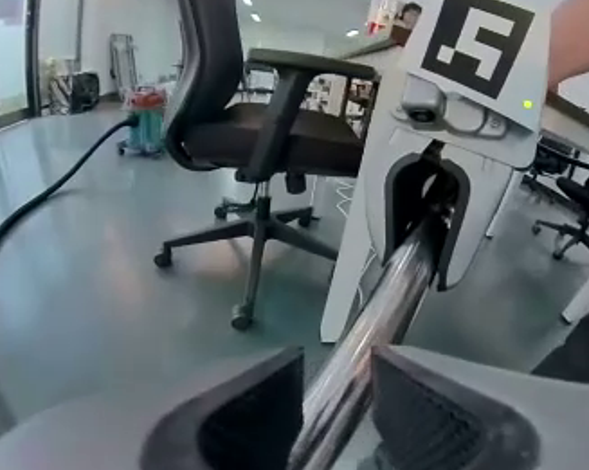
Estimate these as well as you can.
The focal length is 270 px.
Query: Guess how far the spot at [539, 231] is from the lens.
Result: roughly 1.53 m
Query: Taking 0.84 m as the threshold, is the spot at [159, 94] beyond it from the camera? Write 1 for yes and 0 for no.
Result: 1
Query: Distance between the spot at [247, 128] and the spot at [566, 94] please
Result: roughly 3.87 m
